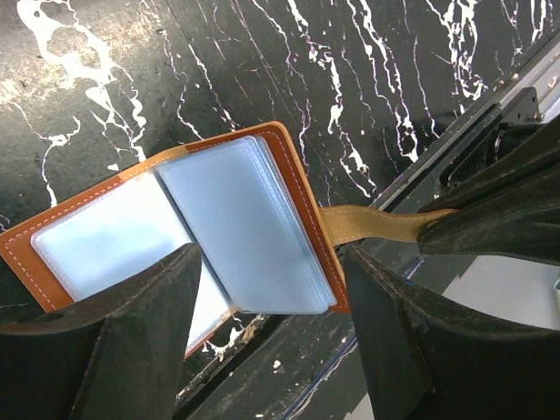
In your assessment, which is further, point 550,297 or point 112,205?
point 550,297

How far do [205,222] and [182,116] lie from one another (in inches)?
2.32

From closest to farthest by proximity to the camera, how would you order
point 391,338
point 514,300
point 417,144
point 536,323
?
point 391,338 → point 417,144 → point 514,300 → point 536,323

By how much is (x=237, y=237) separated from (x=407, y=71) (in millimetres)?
211

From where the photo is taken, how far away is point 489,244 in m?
0.13

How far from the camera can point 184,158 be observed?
0.532ft

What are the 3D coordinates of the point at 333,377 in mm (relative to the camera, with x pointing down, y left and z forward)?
(131, -42, 277)

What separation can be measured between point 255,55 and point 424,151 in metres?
0.18

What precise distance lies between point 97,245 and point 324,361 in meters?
0.19

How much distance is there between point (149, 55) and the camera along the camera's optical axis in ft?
0.57

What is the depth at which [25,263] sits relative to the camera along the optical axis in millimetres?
148

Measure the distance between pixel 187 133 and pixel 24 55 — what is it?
0.251ft

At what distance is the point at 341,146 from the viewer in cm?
25.5

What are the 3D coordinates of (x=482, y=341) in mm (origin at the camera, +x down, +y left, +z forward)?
(19, -29, 50)

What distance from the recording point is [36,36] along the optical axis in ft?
0.49

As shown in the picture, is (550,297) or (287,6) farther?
(550,297)

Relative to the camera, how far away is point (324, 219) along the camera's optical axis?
0.15 m

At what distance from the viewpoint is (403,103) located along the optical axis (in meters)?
0.29

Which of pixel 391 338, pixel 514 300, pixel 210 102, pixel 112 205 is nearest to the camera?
pixel 391 338

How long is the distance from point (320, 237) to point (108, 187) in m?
0.10

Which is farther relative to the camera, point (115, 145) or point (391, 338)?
point (115, 145)

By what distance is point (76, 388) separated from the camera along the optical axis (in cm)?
5.9

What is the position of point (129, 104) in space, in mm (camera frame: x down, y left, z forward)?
(-52, 73, 172)
